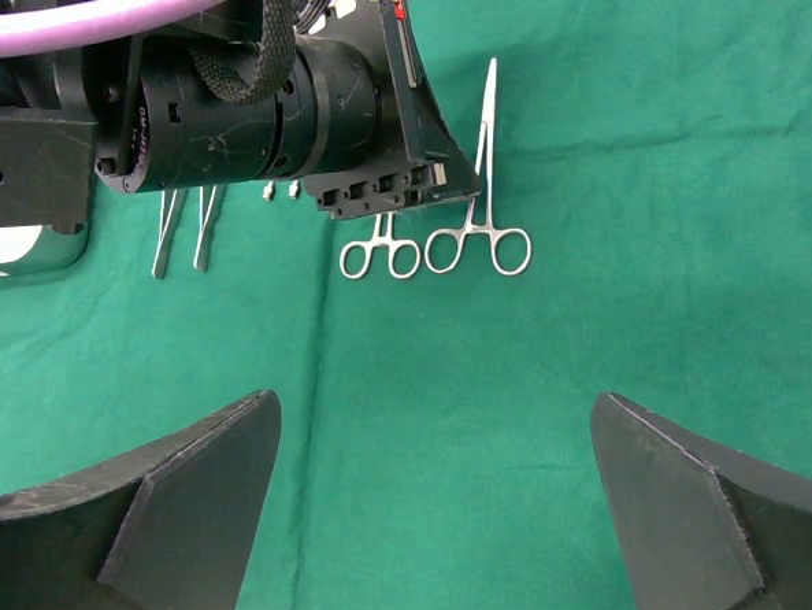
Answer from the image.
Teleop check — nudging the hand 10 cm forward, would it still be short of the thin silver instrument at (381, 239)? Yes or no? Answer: Yes
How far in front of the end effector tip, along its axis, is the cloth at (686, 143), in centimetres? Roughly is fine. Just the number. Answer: 19
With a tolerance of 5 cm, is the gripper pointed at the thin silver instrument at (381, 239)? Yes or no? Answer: No
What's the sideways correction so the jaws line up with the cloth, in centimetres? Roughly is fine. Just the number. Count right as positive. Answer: 14
